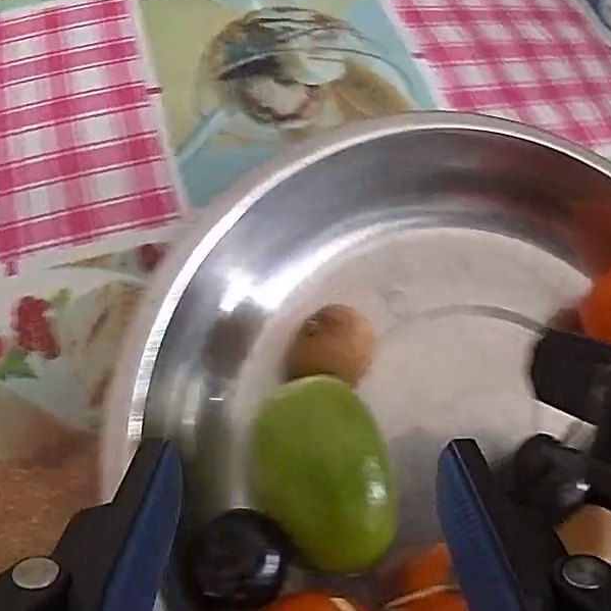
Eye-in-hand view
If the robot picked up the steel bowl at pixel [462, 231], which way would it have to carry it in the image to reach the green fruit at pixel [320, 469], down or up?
down
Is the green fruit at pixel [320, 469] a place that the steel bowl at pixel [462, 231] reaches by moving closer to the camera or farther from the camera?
closer
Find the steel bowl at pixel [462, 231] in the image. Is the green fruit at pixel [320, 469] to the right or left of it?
left
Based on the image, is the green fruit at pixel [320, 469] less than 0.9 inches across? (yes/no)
no
